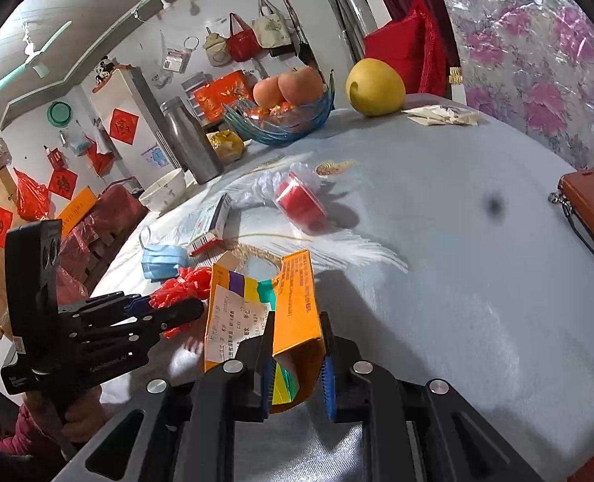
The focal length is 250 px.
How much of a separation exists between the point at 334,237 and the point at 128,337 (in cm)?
19.1

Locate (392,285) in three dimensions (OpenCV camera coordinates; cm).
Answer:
(6.8, 3.1, 16.7)

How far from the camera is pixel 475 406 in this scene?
0.274 ft

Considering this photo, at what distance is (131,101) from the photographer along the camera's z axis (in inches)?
75.08

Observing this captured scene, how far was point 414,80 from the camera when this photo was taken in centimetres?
68.9

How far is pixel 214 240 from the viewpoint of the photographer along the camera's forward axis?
0.275m

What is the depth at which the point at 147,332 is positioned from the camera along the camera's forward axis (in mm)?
141

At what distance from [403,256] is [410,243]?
0.58 inches

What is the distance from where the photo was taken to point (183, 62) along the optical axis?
78.38 inches

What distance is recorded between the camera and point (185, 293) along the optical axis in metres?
0.187

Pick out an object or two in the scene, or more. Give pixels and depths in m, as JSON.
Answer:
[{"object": "torn orange carton", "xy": [295, 297], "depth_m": 0.116}]

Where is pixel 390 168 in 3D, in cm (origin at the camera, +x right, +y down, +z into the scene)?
(11.6, -9.2, 29.0)

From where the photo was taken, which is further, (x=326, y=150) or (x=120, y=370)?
(x=326, y=150)

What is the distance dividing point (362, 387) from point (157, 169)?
296.4cm

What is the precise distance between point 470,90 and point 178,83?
278.8 cm

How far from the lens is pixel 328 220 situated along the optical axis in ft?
0.838

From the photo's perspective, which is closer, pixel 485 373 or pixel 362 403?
pixel 362 403

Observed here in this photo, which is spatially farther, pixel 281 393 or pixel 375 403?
pixel 281 393
